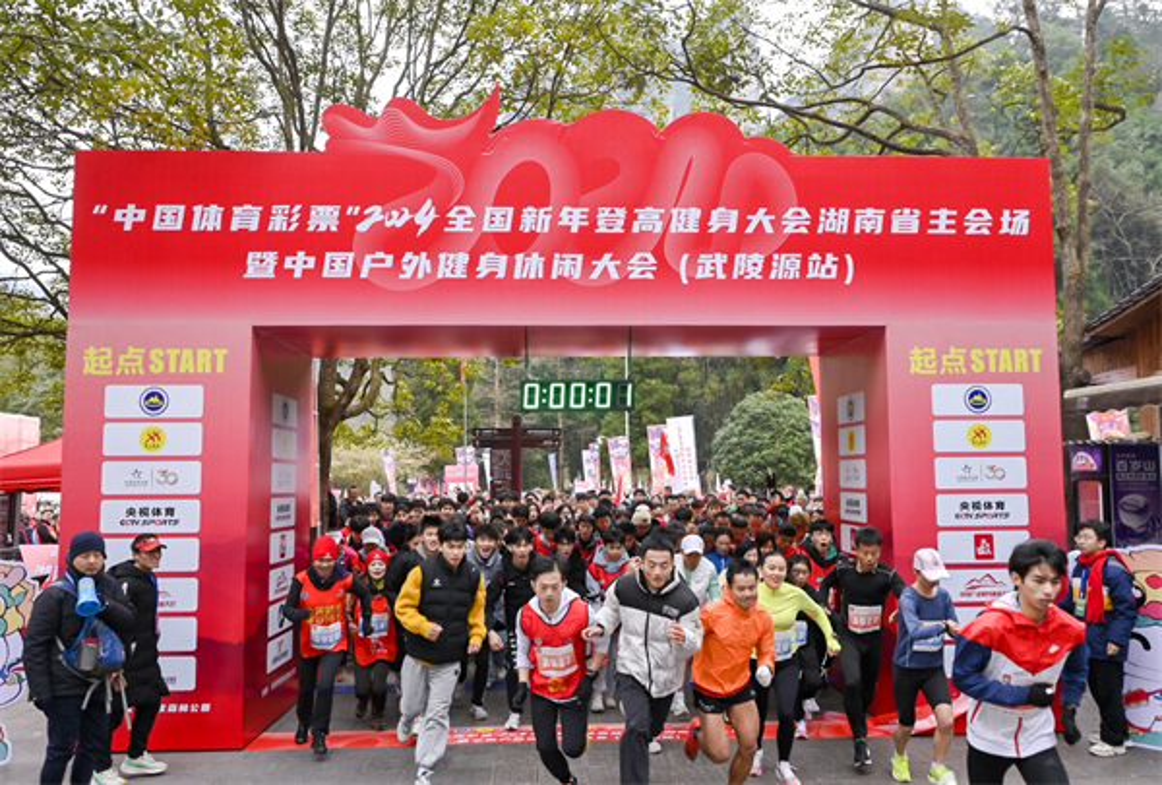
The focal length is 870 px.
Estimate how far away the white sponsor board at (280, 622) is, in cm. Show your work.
Edge pixels: (270, 605), (280, 632)
Real size: about 27.5 cm
Apparent size = sqrt((280 - 270)^2 + (632 - 605)^2) = 29 px
Distance from the camera = focal length * real size / apparent size = 870 * 27.5 / 29 = 825.0 cm
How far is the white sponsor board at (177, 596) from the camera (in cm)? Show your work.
Edge pixels: (158, 594), (198, 594)
Real size: about 33.6 cm
Apparent size = 198 - 158 = 40 px
Distance from the camera = focal length * real size / apparent size = 870 * 33.6 / 40 = 730.8 cm
